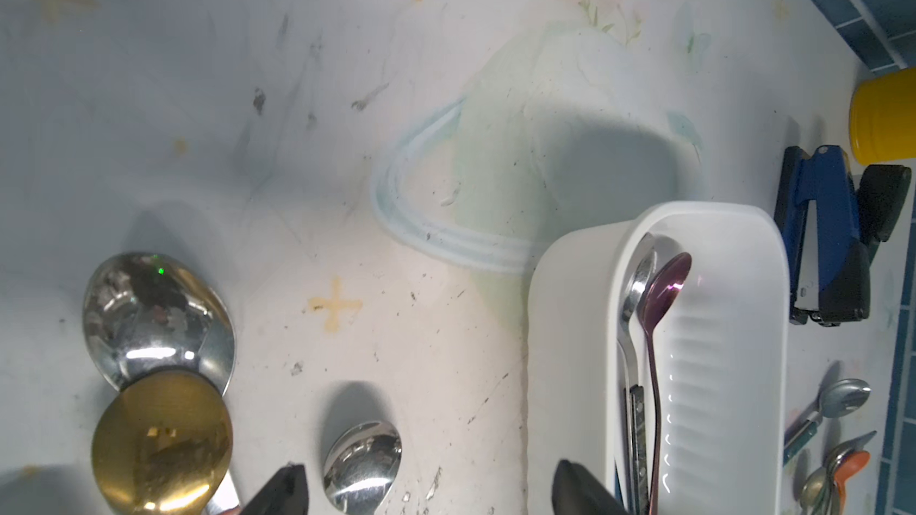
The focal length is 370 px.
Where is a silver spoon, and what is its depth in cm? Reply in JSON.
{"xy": [363, 459], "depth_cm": 15.0}
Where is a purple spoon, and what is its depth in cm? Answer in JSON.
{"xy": [664, 289], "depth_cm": 24.4}
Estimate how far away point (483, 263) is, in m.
0.20
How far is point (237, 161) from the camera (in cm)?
14.5
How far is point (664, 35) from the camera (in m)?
0.26
